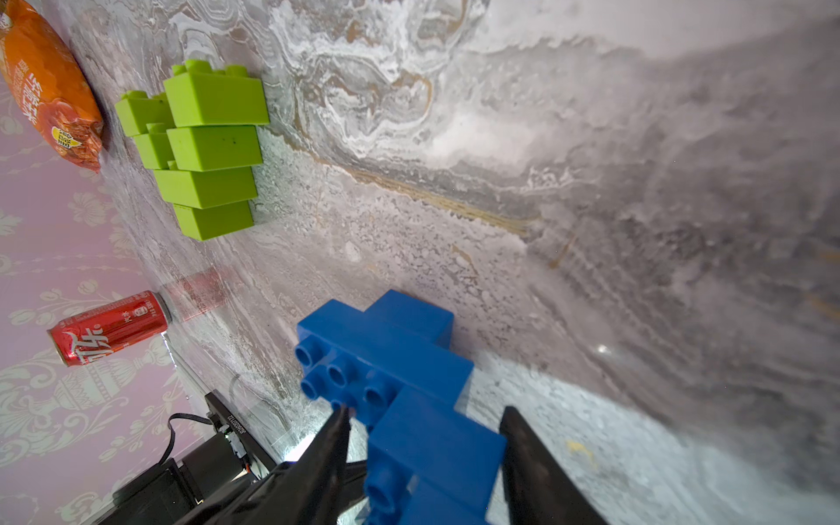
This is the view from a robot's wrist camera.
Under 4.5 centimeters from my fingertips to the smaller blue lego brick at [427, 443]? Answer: Yes.
